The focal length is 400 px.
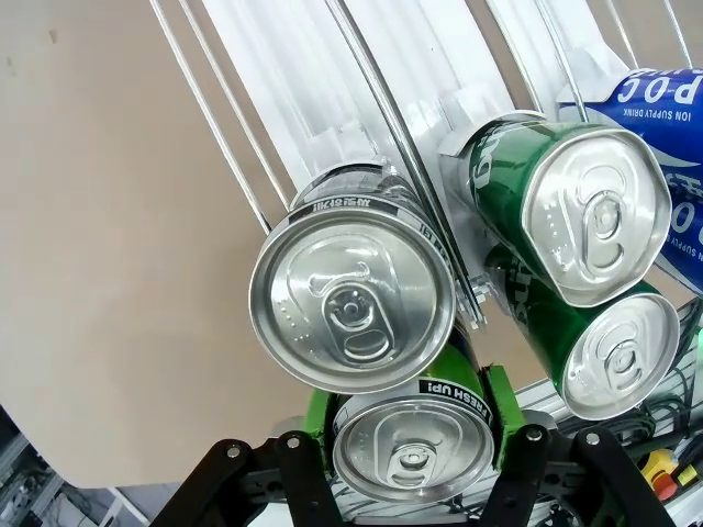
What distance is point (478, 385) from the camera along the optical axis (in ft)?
0.381

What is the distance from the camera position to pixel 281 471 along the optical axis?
0.091 m

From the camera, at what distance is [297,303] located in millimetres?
103

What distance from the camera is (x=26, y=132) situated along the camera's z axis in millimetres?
230

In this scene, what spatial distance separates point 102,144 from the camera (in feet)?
0.764

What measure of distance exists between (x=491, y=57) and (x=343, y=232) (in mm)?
171

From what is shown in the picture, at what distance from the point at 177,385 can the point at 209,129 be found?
0.206 metres

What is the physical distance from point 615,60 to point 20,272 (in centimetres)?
46.7

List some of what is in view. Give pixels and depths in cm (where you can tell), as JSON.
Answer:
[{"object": "black can", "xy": [352, 286], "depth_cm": 9.8}, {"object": "blue can", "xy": [659, 99], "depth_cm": 10.8}, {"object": "green-and-black can", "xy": [412, 440], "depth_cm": 10.6}, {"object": "wire rack", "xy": [331, 89]}]

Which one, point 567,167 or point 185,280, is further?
point 185,280

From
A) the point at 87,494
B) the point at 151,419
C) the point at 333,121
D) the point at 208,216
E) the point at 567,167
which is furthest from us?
the point at 87,494

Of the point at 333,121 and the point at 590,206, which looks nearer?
the point at 590,206

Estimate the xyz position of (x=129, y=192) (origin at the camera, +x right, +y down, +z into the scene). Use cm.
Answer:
(-15.3, -5.2, 24.5)

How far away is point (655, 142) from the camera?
11.5 centimetres

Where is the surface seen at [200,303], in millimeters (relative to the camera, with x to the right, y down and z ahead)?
(-106, 26, 270)

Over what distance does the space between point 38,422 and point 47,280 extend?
22.2 cm

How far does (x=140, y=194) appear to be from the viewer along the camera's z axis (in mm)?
245

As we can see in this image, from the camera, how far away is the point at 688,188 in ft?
0.365
